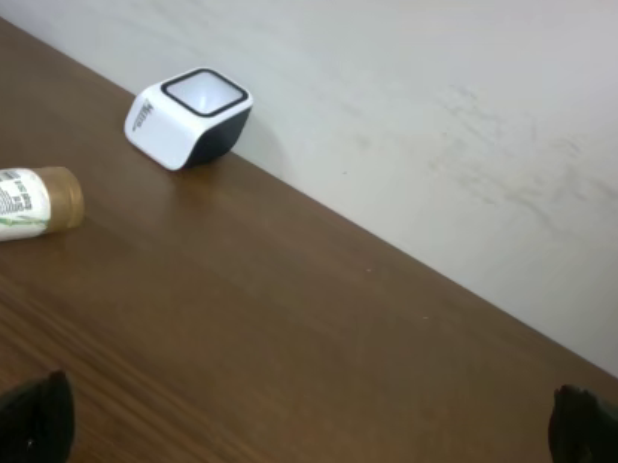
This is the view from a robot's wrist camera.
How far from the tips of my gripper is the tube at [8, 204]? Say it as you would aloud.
two hundred eighty-six millimetres
